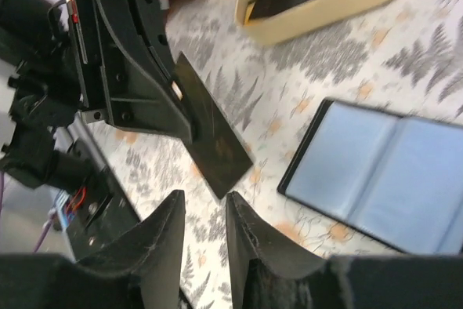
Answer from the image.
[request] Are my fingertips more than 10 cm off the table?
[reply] yes
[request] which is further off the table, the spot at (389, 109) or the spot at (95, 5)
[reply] the spot at (95, 5)
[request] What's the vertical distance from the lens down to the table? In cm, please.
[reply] about 28.0 cm
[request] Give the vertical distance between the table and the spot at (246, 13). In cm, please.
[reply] about 3.0 cm
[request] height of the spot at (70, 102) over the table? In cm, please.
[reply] about 15.3 cm
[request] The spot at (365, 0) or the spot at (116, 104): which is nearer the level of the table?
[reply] the spot at (365, 0)
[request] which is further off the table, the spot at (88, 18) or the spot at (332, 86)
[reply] the spot at (88, 18)
